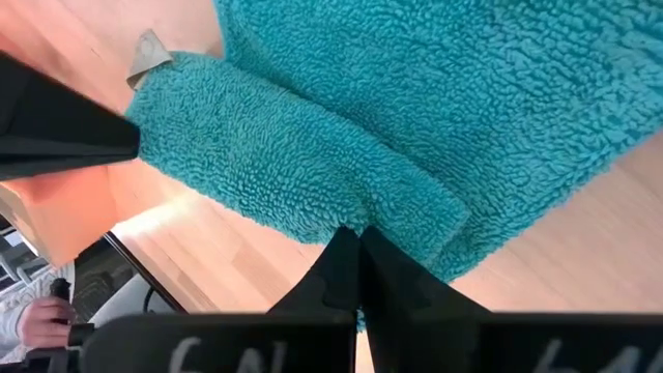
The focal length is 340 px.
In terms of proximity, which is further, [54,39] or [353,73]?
[54,39]

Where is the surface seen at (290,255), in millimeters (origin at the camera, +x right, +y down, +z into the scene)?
(-26, 43, 214)

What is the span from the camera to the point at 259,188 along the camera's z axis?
0.392 ft

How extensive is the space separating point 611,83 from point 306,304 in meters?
0.09

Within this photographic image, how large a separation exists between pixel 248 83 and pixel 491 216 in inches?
4.07

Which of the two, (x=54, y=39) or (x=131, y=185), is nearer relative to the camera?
(x=54, y=39)

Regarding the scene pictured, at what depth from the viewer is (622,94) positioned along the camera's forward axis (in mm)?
84

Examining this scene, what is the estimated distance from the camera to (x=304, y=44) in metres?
0.13

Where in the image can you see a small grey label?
(147,54)

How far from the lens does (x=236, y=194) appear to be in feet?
0.41

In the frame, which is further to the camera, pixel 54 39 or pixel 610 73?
pixel 54 39

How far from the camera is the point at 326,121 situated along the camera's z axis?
0.12m

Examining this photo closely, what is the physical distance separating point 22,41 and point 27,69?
23.6cm

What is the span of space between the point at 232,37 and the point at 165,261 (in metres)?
0.29

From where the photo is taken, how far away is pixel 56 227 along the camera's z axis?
0.955 ft

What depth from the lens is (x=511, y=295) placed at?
0.450 feet

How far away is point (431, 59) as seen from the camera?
0.343 ft

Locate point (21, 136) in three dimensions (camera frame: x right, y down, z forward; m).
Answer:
(-0.102, -0.017, 0.109)
